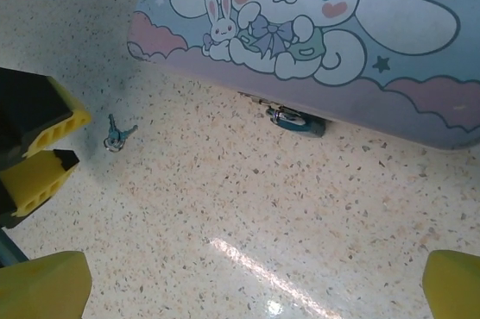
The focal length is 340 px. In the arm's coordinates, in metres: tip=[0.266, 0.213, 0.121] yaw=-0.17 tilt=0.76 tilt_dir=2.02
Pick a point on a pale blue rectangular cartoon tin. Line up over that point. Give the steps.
Pale blue rectangular cartoon tin: at (388, 33)
Going straight down, the gripper lands at: (351, 227)
Gap right in the image ≈ 0.035 m
Gap up in the image ≈ 0.075 m
Image right, in the arm's axes = (cos(yaw), sin(yaw)) = (cos(-0.17), sin(-0.17)) = (0.986, -0.169)
Image up, in the arm's axes = (-sin(yaw), cos(yaw)) = (0.169, 0.986)
Move = gap right · image right + gap up · image up = 0.035 · (0.986, -0.169) + 0.075 · (0.169, 0.986) = (0.047, 0.068) m
Target = tip + move = (0.266, 0.213) + (0.047, 0.068) = (0.313, 0.281) m
Distance to move = √(0.047² + 0.068²) = 0.083 m
Already lined up (within 0.02 m)? 0.083 ≥ 0.02, so no
